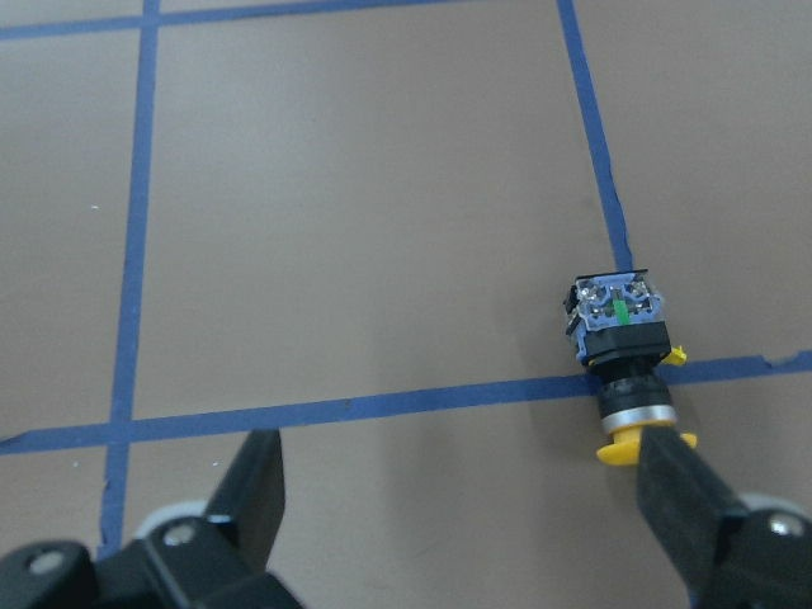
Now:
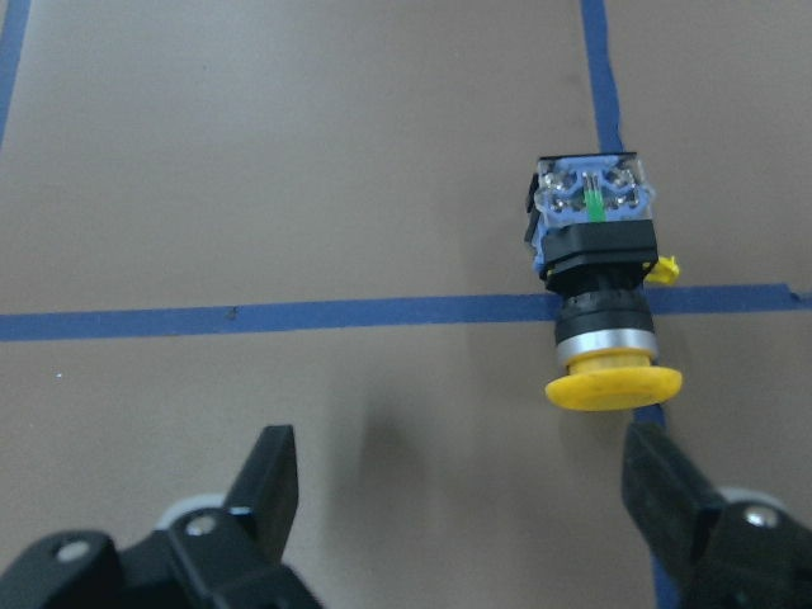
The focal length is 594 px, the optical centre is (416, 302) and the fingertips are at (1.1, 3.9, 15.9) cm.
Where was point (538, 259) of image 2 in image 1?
[581, 352]
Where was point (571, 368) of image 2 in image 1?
[615, 436]
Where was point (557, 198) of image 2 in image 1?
[593, 307]
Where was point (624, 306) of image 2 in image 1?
[651, 388]
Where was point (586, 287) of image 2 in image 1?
[622, 374]
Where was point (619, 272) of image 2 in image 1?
[643, 361]
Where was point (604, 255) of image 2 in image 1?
[632, 350]
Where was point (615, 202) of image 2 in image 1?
[636, 308]
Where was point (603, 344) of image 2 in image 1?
[638, 418]
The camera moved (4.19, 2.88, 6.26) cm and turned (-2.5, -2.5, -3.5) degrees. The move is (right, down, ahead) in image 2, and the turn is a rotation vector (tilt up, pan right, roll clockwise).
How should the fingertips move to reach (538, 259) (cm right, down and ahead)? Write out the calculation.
In image 1: (581, 352)
Lens distortion: small
With the camera's turn undone = (581, 352) rotated by (2.5, 2.5, 3.5) degrees = (606, 337)
Disparity in y = 337 - 259 = 78 px
Pixels from centre = 337 - 302 = 35 px
Depth = (focal length * move down - pixels from centre * move ahead) / disparity = (594 * 2.88 - 35 * 6.26) / 78 = (1710.72 - 219.1) / 78 = 1491.62 / 78 = 19.1 cm
Right of the camera = (x - centre x) * depth / focal length = (538 - 416) * 19.1 / 594 = 3.9 cm
Down from the camera = (y - centre y) * depth / focal length = (259 - 302) * 19.1 / 594 = -1.4 cm
From the fingertips = (right, down, depth) - fingertips = (3.9, -1.4, 19.1) - (1.1, 3.9, 15.9) = (2.8, -5.3, 3.2) cm
Is that point where the fingertips would close? no
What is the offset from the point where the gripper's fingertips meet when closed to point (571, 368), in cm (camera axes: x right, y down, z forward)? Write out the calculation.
In image 1: (615, 436)
Lens distortion: small
With the camera's turn undone = (615, 436) rotated by (2.5, 2.5, 3.5) degrees = (634, 424)
Disparity in x = 634 - 571 = 63 px
Pixels from centre = 634 - 416 = 218 px
Depth = (focal length * move right - pixels from centre * move ahead) / disparity = (594 * 4.19 - 218 * 6.26) / 63 = (2488.86 - 1364.68) / 63 = 1124.18 / 63 = 17.8 cm
Right of the camera = (x - centre x) * depth / focal length = (571 - 416) * 17.8 / 594 = 4.6 cm
Down from the camera = (y - centre y) * depth / focal length = (368 - 302) * 17.8 / 594 = 2.0 cm
From the fingertips = (right, down, depth) - fingertips = (4.6, 2.0, 17.8) - (1.1, 3.9, 15.9) = (3.5, -1.9, 1.9) cm
Is that point where the fingertips would close? no
